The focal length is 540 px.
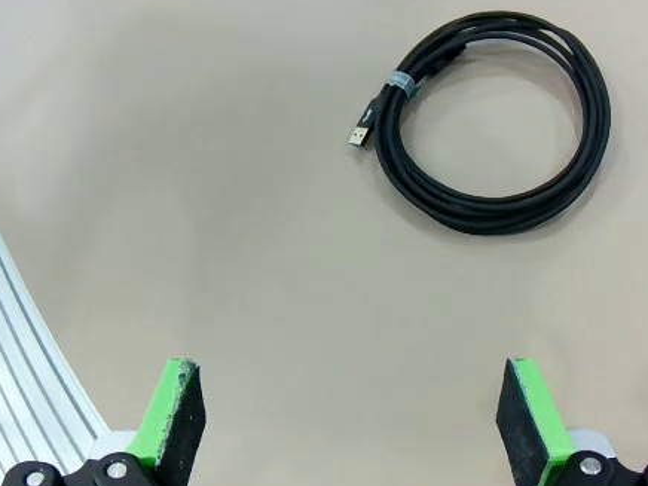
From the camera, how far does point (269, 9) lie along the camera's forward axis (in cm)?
42.1

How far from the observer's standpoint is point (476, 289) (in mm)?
296

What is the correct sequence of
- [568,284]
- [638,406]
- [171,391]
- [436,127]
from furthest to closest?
1. [436,127]
2. [568,284]
3. [638,406]
4. [171,391]

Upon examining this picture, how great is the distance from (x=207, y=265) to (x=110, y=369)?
0.338 feet

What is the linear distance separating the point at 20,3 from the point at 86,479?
70.6 cm

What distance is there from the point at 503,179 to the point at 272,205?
150 mm

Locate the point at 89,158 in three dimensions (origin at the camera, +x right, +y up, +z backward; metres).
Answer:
(-0.201, 0.072, -0.426)

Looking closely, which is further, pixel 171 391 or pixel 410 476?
pixel 410 476

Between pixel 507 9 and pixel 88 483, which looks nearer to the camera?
pixel 88 483

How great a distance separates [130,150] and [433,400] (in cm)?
30.1

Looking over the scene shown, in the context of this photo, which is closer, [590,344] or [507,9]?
[590,344]

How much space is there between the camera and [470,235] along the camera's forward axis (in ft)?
1.01

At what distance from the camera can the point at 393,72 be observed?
34.0 centimetres

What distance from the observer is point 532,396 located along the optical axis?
0.377 ft

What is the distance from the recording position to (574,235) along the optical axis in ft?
0.95

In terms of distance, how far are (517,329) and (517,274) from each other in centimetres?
3.2

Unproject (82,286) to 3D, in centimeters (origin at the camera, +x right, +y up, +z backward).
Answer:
(-18.5, -3.4, -38.2)

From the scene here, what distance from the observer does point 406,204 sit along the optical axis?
1.070 feet

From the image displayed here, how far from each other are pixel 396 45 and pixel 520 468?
0.33 metres

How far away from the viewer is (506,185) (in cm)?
31.1

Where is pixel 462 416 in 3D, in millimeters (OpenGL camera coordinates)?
(75, -95, -274)

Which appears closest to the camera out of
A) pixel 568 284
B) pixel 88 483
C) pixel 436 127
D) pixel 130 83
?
pixel 88 483

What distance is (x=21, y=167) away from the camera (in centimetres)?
45.5
